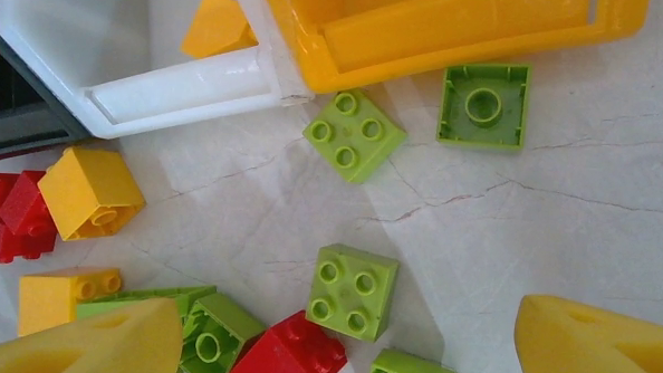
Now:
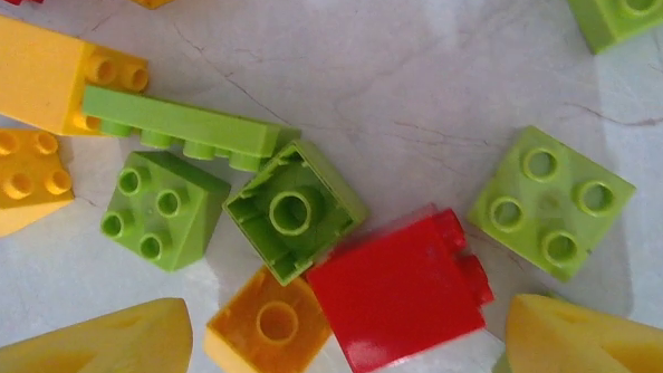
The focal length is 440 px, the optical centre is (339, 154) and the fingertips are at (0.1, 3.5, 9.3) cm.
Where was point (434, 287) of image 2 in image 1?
[285, 371]
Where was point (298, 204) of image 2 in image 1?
[212, 340]
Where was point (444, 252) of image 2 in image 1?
[284, 348]
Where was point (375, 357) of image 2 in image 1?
out of view
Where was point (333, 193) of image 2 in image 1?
[225, 327]
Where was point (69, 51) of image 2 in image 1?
[62, 286]
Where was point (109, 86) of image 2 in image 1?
[92, 298]
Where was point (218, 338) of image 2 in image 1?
out of view
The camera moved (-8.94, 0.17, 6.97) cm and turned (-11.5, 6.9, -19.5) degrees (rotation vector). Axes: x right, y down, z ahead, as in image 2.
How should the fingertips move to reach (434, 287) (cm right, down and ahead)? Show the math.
Same point in image 1: (285, 371)
Lens distortion: small
Corrected for the turn = (285, 371) rotated by (11.5, -6.9, 19.5) degrees = (184, 239)
Shift in x = 184 - 434 = -250 px
Pixels from centre = 184 - 339 = -155 px
Depth = (focal length * move right - pixels from centre * move ahead) / shift = (440 * (-8.94) - (-155) * 6.97) / (-250) = (-3933.6 - (-1080.35)) / (-250) = -2853.25 / (-250) = 11.4 cm
Right of the camera = (x - centre x) * depth / focal length = (434 - 339) * 11.4 / 440 = 2.5 cm
Down from the camera = (y - centre y) * depth / focal length = (287 - 154) * 11.4 / 440 = 3.4 cm
From the fingertips = (right, down, depth) - fingertips = (2.5, 3.4, 11.4) - (0.1, 3.5, 9.3) = (2.4, -0.1, 2.1) cm
Would closing now pinch that exact spot? no
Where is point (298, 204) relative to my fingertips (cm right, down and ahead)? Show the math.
Same point in image 1: (212, 340)
Lens distortion: small
Corrected for the turn = (212, 340) rotated by (11.5, -6.9, 19.5) degrees = (120, 190)
Shift in x = 120 - 298 = -178 px
Pixels from centre = 120 - 339 = -219 px
Depth = (focal length * move right - pixels from centre * move ahead) / shift = (440 * (-8.94) - (-219) * 6.97) / (-178) = (-3933.6 - (-1526.43)) / (-178) = -2407.17 / (-178) = 13.5 cm
Right of the camera = (x - centre x) * depth / focal length = (298 - 339) * 13.5 / 440 = -1.3 cm
Down from the camera = (y - centre y) * depth / focal length = (204 - 154) * 13.5 / 440 = 1.5 cm
From the fingertips = (right, down, depth) - fingertips = (-1.3, 1.5, 13.5) - (0.1, 3.5, 9.3) = (-1.4, -2.0, 4.2) cm
Would closing now pinch that exact spot? no
